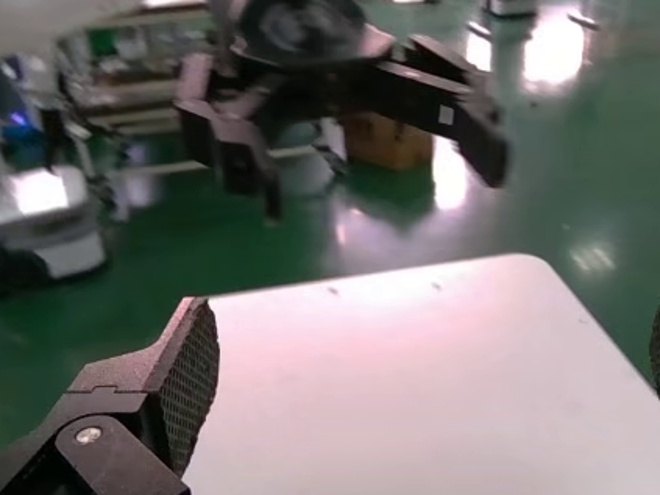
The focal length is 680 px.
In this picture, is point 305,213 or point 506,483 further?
point 305,213

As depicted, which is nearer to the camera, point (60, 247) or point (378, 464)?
point (378, 464)

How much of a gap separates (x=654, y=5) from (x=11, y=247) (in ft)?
16.05

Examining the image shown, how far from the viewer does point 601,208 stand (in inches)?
98.66

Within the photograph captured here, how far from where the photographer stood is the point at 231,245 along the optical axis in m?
2.49

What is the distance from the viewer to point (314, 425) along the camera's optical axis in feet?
2.56

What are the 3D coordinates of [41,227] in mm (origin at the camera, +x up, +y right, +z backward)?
(61, -898, -2213)

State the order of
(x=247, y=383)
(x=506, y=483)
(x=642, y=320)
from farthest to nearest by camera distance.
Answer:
(x=642, y=320)
(x=247, y=383)
(x=506, y=483)

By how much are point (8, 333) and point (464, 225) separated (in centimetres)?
154.8

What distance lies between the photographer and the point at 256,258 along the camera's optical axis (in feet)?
7.88

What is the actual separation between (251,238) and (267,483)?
1.84 metres

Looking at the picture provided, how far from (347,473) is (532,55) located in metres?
4.00

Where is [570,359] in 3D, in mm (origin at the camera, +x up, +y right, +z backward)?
(-142, 305, -833)

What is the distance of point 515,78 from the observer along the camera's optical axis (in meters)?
3.86

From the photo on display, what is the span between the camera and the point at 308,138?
3.17m

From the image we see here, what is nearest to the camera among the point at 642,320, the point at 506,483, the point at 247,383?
the point at 506,483

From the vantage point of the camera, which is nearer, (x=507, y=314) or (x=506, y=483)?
(x=506, y=483)

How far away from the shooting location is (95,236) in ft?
7.56

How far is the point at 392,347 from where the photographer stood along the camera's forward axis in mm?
890

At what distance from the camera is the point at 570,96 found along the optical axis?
3562 mm

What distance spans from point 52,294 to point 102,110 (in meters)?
1.08

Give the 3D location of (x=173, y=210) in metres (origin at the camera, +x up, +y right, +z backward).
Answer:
(0.146, -0.615, -2.786)

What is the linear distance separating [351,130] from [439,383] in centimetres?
232.8
